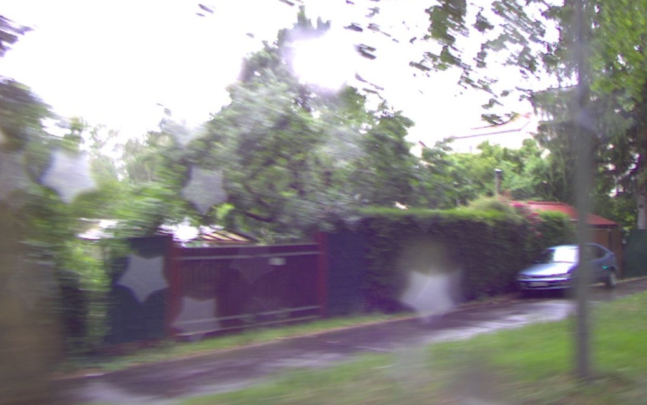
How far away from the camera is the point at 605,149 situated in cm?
3028

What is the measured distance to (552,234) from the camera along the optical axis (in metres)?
20.8

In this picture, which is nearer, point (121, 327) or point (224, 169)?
point (121, 327)

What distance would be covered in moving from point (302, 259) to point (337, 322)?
5.32 feet

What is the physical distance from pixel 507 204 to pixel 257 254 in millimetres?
9354

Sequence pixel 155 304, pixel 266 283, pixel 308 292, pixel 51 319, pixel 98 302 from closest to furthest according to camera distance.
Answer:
1. pixel 51 319
2. pixel 98 302
3. pixel 155 304
4. pixel 266 283
5. pixel 308 292

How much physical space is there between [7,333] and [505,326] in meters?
7.94

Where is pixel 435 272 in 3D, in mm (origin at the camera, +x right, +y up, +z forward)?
(2877, -1755, 16504)

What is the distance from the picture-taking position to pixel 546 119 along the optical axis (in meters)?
33.3

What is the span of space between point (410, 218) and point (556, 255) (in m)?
6.87

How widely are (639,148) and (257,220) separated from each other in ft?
58.9

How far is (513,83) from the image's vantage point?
14154 mm

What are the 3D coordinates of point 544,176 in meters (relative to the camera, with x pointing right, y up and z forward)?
(11.50, 1.29, 33.56)

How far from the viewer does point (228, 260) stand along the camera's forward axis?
1255 centimetres

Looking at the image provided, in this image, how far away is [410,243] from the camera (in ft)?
52.2

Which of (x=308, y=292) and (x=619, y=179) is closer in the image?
(x=308, y=292)

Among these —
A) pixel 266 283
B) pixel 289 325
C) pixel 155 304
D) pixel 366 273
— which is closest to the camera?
pixel 155 304

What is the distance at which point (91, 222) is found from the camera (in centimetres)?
1121

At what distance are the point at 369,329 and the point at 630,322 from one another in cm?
753

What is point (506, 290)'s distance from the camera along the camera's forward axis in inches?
758

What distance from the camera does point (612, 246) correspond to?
2381 centimetres

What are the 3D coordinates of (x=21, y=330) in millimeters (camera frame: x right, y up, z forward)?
(-4654, -1886, 9456)

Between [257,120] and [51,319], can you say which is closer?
[51,319]
